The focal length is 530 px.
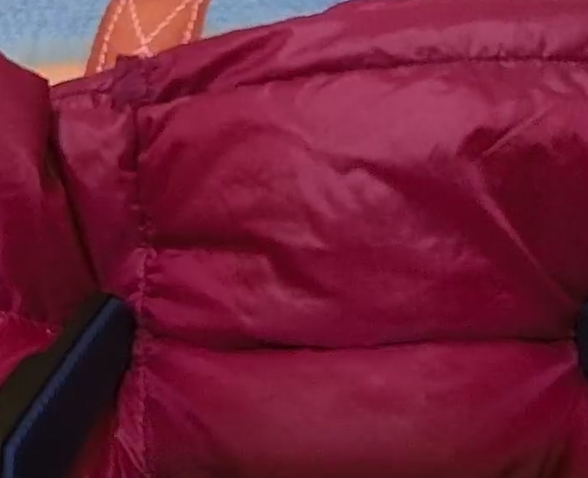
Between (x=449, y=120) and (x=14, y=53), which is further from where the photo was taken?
(x=14, y=53)

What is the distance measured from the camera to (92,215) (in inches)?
4.44

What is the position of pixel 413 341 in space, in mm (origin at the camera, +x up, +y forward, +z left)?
(-21, 103, -23)

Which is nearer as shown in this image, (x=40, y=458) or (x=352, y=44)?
(x=40, y=458)

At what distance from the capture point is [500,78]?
0.312 feet

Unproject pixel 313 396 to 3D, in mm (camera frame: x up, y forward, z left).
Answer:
(-30, 98, -3)

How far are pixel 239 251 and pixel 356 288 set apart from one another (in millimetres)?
24

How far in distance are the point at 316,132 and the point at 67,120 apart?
0.195 ft

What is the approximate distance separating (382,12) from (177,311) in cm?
7.6

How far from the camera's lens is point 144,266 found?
0.11 meters

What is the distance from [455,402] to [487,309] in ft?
0.06

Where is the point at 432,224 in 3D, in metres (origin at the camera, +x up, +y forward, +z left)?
(0.002, 0.096, -0.026)

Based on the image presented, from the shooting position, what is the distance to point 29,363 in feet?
0.28

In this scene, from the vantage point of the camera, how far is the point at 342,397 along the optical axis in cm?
9.7

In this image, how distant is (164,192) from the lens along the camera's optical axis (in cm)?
10.7

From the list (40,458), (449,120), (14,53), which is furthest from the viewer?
(14,53)

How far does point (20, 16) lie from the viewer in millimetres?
209

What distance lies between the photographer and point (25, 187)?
10.7 centimetres

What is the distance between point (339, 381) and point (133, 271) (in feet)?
0.16

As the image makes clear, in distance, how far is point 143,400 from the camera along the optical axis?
103 millimetres

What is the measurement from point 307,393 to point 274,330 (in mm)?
14

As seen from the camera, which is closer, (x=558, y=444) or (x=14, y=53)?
(x=558, y=444)

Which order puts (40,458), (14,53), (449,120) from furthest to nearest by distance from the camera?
(14,53) > (449,120) > (40,458)
